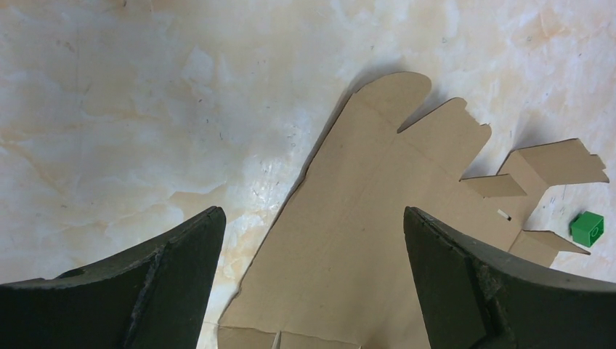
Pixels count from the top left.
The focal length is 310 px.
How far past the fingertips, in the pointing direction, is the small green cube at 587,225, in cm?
12.4
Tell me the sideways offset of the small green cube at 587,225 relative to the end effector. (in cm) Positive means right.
34.6
